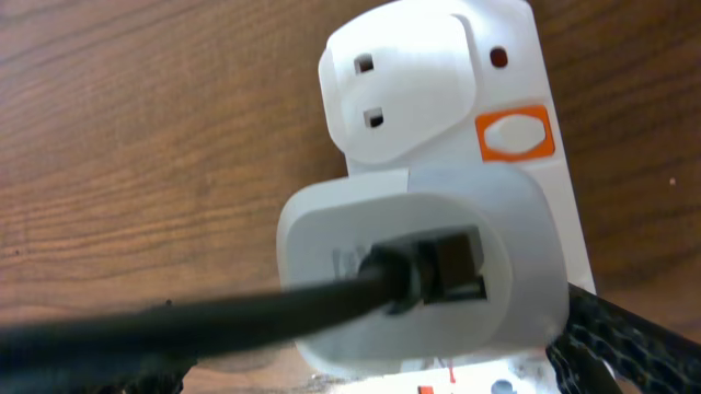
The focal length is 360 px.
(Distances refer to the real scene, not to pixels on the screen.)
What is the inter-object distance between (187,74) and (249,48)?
0.121ft

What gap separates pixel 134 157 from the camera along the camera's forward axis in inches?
7.33

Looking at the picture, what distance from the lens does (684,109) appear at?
0.356 ft

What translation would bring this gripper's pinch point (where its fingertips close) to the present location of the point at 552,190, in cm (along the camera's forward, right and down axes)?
(0.6, 5.9, -3.6)

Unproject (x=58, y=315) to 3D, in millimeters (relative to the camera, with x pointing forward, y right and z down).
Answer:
(205, -168, 70)

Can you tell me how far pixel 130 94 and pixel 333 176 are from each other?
126mm

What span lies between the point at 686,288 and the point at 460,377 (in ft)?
0.244

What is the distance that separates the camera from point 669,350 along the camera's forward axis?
2.31 inches

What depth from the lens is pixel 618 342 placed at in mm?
66

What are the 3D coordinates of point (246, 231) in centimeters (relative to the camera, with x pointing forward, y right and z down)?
(16.1, -4.5, 1.6)

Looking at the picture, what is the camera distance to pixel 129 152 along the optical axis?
0.187 m

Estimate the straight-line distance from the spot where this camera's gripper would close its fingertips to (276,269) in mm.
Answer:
68

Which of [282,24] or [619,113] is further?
[282,24]

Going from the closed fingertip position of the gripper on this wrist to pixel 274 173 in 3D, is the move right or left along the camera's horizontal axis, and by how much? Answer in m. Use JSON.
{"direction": "left", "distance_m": 0.032}

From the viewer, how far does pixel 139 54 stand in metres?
0.186

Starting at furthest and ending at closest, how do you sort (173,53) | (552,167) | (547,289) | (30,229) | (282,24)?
(30,229)
(173,53)
(282,24)
(552,167)
(547,289)

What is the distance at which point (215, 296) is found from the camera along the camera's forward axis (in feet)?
0.548

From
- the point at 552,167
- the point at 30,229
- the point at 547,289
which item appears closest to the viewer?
the point at 547,289

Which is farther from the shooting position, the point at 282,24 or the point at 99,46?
the point at 99,46

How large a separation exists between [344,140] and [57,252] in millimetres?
200

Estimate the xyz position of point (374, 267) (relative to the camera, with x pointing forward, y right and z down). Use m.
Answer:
(0.040, 0.003, 0.008)

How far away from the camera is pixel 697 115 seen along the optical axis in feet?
0.353

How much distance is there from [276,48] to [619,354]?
155 millimetres

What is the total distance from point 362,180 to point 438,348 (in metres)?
0.041

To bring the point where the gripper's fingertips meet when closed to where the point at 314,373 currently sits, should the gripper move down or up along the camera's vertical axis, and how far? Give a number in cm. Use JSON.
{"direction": "down", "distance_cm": 4.0}

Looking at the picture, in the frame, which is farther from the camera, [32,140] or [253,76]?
[32,140]

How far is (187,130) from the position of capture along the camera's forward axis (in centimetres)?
17.4
